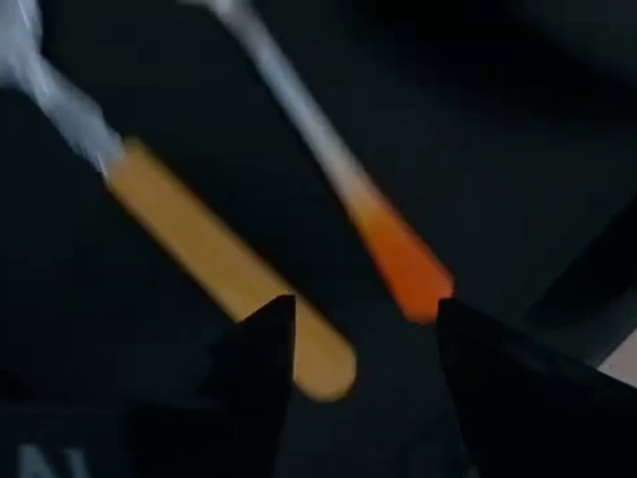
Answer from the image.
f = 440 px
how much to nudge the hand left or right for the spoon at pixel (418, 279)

right 0.016 m

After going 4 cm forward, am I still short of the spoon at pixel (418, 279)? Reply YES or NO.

NO

